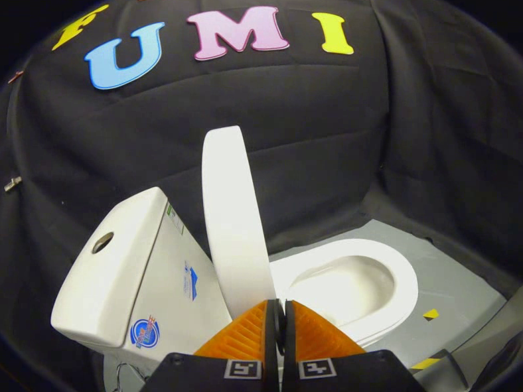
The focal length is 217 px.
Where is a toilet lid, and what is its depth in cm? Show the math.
Position in the image: (233, 227)
Opposite edges: (206, 227), (260, 216)
Size in the image = √((260 - 206)² + (227 - 216)²) = 55 px
True size ≈ 3.4 cm
Distance = focal length · true size / size in the image = 217 · 3.4 / 55 = 13.4 cm
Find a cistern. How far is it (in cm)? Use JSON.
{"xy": [115, 267], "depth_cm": 17.7}
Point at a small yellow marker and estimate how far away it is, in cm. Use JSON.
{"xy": [431, 313], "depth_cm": 63.6}
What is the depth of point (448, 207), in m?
0.86
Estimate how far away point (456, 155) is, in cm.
69.6
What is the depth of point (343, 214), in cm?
117.8
